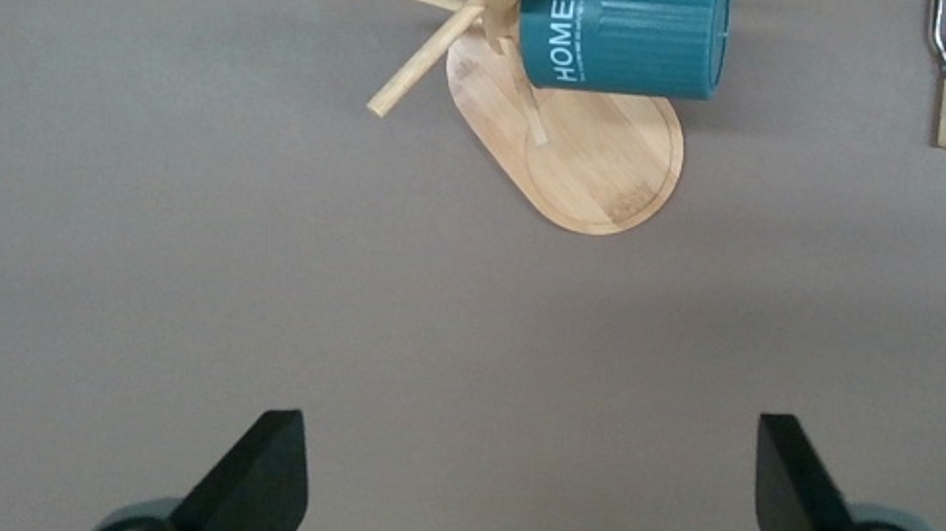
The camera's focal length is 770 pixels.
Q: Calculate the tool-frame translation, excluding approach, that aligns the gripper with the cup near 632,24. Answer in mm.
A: Move the gripper 36mm right and 115mm up.
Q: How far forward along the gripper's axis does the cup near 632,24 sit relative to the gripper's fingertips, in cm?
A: 22.2cm.
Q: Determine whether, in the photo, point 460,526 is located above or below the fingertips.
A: Point 460,526 appears below the fingertips in the photo.
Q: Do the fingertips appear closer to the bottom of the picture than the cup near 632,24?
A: Yes.
